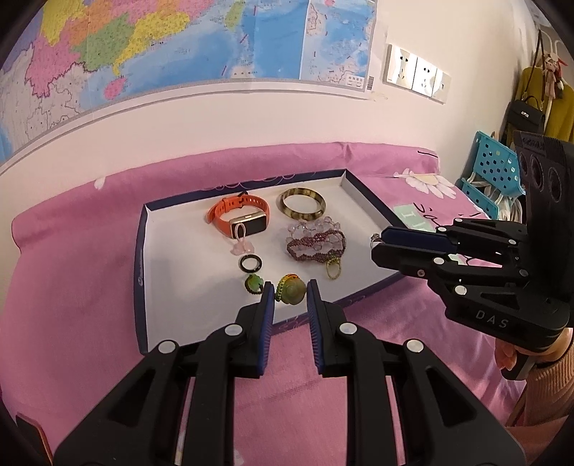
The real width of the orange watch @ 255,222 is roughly 68 mm.
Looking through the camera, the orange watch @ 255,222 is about 240 mm away.
